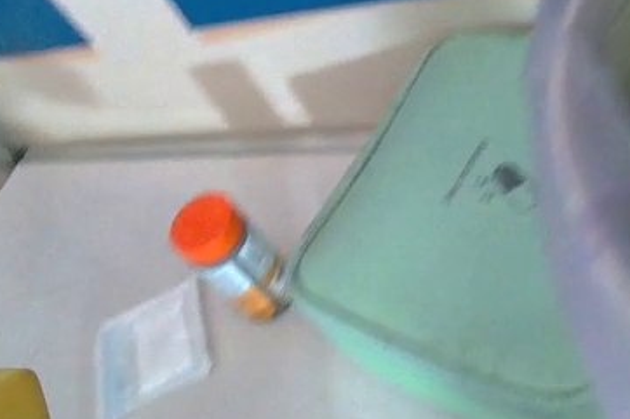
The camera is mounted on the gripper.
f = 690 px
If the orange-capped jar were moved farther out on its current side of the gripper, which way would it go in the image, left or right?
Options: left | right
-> left
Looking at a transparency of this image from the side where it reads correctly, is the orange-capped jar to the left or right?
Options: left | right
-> left
